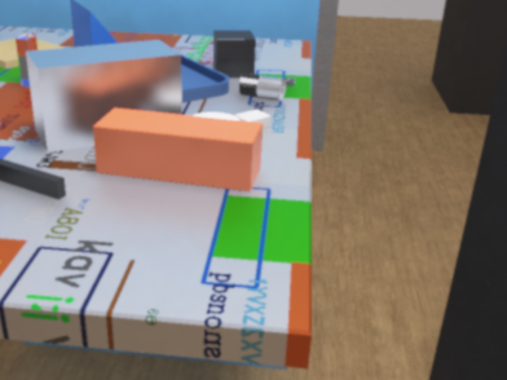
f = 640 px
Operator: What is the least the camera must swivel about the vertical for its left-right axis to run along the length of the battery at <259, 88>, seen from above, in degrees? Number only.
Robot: 20
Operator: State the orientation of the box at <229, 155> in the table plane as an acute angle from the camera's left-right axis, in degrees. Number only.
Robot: 11
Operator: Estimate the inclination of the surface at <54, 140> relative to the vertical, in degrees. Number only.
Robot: 0
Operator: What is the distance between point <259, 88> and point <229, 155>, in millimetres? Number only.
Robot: 241
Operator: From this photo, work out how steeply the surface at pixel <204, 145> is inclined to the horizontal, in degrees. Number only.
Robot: 89
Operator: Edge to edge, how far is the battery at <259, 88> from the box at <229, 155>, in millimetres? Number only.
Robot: 187
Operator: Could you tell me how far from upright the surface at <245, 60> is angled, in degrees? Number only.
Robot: 0
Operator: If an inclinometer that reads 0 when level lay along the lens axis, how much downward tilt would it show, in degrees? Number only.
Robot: 26
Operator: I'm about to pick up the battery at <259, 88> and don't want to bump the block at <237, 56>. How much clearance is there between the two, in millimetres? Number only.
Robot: 55
